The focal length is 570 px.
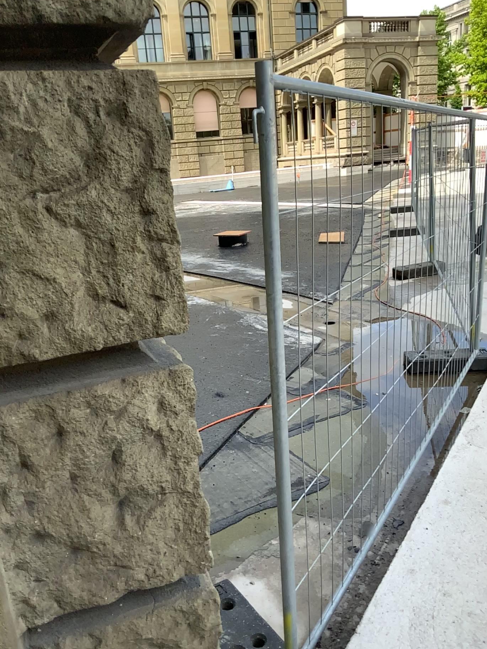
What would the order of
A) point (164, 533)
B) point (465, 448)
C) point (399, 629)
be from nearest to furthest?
point (164, 533)
point (399, 629)
point (465, 448)

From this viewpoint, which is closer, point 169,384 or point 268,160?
point 169,384

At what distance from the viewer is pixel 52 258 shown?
0.91 metres

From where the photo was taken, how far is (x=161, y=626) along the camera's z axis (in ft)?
3.81

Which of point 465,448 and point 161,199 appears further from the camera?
point 465,448

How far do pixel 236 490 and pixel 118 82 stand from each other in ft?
8.61

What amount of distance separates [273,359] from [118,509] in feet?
1.94

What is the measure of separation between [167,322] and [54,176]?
12.0 inches

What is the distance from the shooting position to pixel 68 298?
94cm

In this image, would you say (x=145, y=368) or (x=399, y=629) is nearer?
(x=145, y=368)

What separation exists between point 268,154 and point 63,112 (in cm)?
60

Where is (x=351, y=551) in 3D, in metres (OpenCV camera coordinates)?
(0.50, 1.06, 2.65)

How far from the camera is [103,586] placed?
1102 millimetres

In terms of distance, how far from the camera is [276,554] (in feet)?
8.48

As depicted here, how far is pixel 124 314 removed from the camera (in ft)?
3.21

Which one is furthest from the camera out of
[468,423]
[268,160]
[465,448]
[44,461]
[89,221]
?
[468,423]

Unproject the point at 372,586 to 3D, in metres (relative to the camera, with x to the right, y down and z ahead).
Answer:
(0.52, 1.07, 2.31)

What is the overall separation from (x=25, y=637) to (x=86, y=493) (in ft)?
1.06

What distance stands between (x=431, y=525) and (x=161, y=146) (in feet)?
6.90

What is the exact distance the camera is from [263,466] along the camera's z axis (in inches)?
134

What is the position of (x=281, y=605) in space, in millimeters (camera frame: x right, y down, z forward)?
(122, 895, 1804)

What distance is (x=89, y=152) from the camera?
0.90 metres

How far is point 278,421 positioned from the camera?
158 cm
